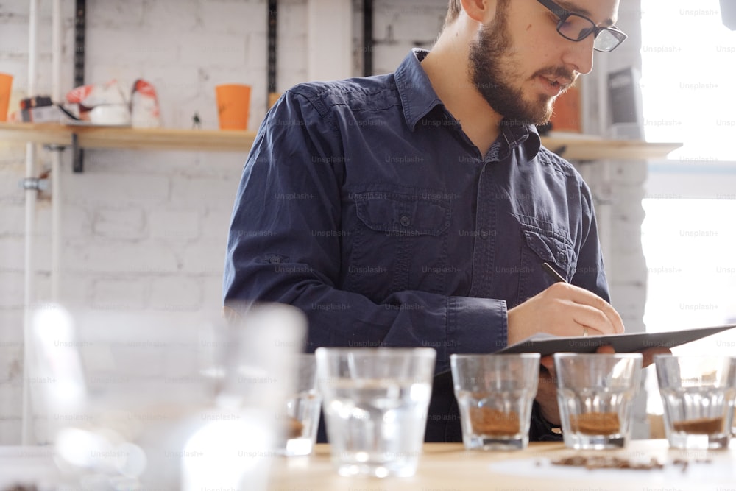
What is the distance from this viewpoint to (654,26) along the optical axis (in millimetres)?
3230

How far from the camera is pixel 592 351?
3.28ft

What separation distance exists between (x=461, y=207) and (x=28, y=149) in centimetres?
189

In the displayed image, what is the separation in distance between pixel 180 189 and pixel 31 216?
0.50 metres

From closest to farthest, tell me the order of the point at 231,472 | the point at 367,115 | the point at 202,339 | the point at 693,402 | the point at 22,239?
1. the point at 202,339
2. the point at 231,472
3. the point at 693,402
4. the point at 367,115
5. the point at 22,239

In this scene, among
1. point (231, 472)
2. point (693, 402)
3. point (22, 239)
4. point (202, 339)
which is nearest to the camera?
point (202, 339)

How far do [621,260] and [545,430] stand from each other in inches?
75.3

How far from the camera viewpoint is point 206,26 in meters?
2.93

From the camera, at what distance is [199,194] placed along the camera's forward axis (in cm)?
290

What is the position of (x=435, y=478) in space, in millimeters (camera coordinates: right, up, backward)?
(50, -174, -614)

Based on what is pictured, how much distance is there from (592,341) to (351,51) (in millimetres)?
2243

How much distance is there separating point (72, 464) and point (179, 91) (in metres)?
2.67

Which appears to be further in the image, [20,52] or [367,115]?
[20,52]

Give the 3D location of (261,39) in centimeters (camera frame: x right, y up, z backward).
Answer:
(-38, 74, -297)

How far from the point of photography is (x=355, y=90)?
4.93ft

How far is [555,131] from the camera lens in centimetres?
285

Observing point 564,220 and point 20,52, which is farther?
point 20,52

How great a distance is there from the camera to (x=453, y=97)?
1.58 meters

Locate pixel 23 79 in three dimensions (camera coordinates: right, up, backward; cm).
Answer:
(-119, 57, -285)

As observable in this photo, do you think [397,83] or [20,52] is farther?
[20,52]

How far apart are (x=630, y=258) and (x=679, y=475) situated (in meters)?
2.54

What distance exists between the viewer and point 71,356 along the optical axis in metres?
0.31

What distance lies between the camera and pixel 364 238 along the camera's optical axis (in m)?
1.37
